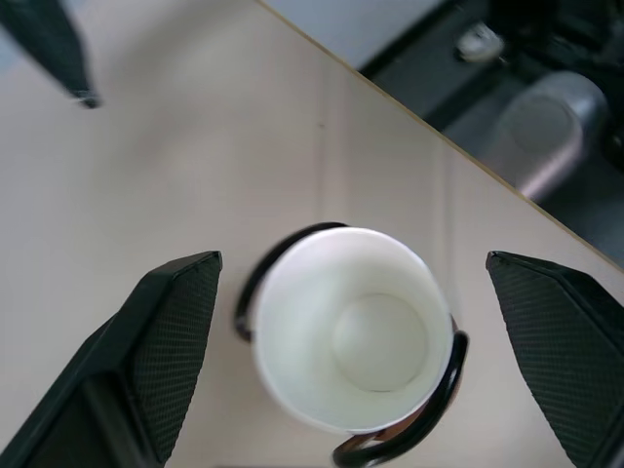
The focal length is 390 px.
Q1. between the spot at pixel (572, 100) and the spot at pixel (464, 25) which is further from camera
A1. The spot at pixel (464, 25).

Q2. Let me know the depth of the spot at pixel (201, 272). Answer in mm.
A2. 88mm.

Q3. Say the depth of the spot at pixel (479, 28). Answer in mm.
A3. 1027mm.

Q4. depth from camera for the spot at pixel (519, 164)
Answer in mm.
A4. 413mm.

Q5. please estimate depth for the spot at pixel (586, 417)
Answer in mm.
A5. 67mm.

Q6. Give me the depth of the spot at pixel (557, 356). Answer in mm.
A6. 74mm.

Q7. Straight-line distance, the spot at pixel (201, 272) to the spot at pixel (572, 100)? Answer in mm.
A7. 413mm.

